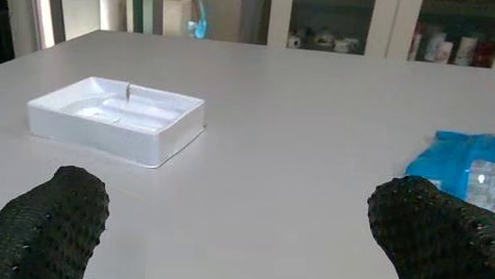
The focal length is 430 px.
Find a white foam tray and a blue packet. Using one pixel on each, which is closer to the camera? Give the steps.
White foam tray: pixel (109, 107), depth ≈ 46.6 cm
Blue packet: pixel (474, 168), depth ≈ 32.4 cm
Depths: 32.4 < 46.6
Closer: blue packet
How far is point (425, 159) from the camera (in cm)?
36.7
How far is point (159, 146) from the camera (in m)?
0.370
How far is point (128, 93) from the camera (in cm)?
47.2
